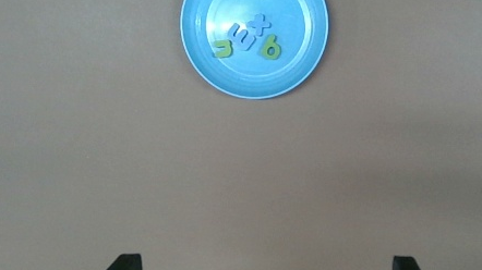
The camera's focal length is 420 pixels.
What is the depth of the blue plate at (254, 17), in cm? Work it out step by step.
True span: about 19.8 cm
Edge pixels: (181, 23), (327, 23)
Span in pixels = 327 - 181 = 146 px
Distance = focal length * true span / span in pixels = 420 * 19.8 / 146 = 57.0 cm
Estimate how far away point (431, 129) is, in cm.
61.4
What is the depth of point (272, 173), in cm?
62.1
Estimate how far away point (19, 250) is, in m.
0.634
